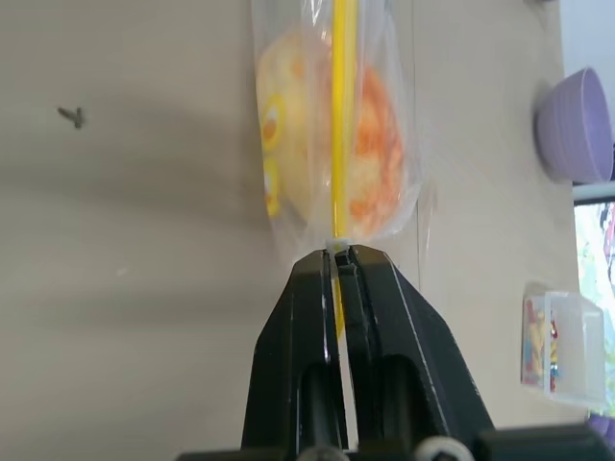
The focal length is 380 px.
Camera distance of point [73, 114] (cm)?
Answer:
Around 12.4 cm
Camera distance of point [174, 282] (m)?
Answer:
Around 0.144 m
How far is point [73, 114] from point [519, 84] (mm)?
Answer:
Around 419 mm
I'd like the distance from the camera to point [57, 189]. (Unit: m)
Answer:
Around 0.120 m
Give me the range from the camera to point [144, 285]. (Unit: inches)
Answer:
Around 5.4 in
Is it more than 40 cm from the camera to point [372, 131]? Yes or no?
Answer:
No
